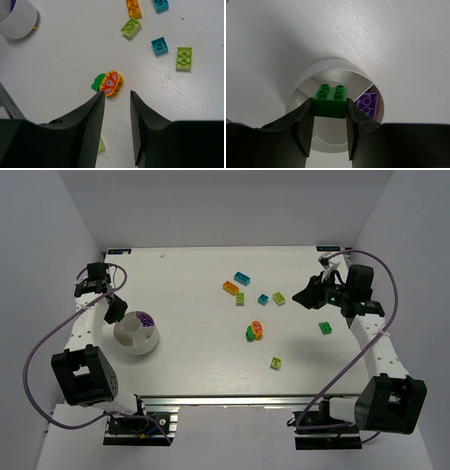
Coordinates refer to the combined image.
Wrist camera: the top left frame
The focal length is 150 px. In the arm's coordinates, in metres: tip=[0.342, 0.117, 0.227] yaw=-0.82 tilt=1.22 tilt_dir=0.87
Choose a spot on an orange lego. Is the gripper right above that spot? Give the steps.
Orange lego: pixel (132, 5)
Going straight down, the gripper lands at: (149, 113)
Gap right in the image ≈ -0.028 m
Gap up in the image ≈ 0.284 m
Image right, in the arm's axes = (cos(yaw), sin(yaw)) = (cos(-0.82), sin(-0.82)) = (0.682, -0.731)
Image up, in the arm's axes = (-sin(yaw), cos(yaw)) = (0.731, 0.682)
Move = gap right × image right + gap up × image up = -0.028 × (0.682, -0.731) + 0.284 × (0.731, 0.682) = (0.189, 0.214) m
New position = tip + move = (0.342, 0.117) + (0.189, 0.214) = (0.531, 0.331) m
Length of the move = √(0.189² + 0.214²) = 0.286 m
Lined up (within 0.02 m)? 0.286 ≥ 0.02, so no
